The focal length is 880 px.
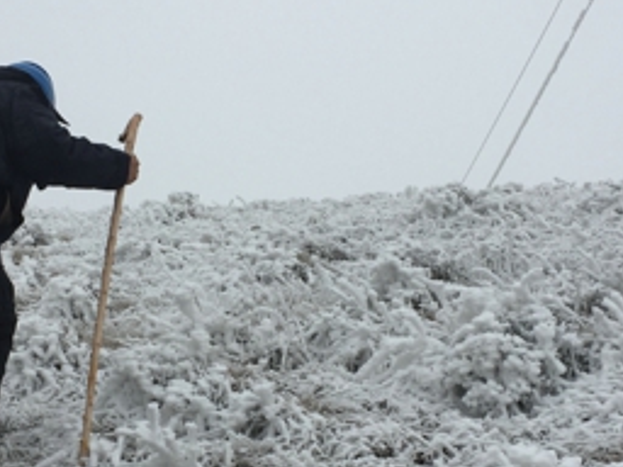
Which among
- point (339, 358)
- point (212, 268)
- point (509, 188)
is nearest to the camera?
point (339, 358)

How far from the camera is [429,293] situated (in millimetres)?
5446

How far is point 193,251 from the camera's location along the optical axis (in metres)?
6.89

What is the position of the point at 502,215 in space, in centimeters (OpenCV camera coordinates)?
(142, -13, 672)

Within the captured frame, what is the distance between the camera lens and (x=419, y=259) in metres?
6.00

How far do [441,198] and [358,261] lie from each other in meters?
1.18

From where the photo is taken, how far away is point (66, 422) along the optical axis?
14.1 feet

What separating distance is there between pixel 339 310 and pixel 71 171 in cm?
193

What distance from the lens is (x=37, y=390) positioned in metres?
4.74

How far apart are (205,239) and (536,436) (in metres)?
4.01

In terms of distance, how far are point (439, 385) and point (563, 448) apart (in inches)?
29.5

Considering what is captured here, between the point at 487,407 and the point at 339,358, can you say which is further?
the point at 339,358

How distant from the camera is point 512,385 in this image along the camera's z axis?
4.11 meters

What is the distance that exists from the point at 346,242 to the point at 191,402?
8.90 feet

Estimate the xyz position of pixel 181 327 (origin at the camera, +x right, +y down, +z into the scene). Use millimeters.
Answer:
(-752, 543, 5023)

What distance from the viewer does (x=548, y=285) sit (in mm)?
5298

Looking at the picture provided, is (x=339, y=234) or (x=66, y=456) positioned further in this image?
(x=339, y=234)

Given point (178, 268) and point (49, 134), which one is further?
point (178, 268)

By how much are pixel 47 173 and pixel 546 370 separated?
2.56 m

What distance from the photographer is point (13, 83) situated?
13.7 ft

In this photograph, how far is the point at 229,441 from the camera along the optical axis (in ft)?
12.8

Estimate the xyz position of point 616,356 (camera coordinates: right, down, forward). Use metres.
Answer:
(1.48, 0.60, 4.37)

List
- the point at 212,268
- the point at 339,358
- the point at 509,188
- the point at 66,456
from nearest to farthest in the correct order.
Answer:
1. the point at 66,456
2. the point at 339,358
3. the point at 212,268
4. the point at 509,188
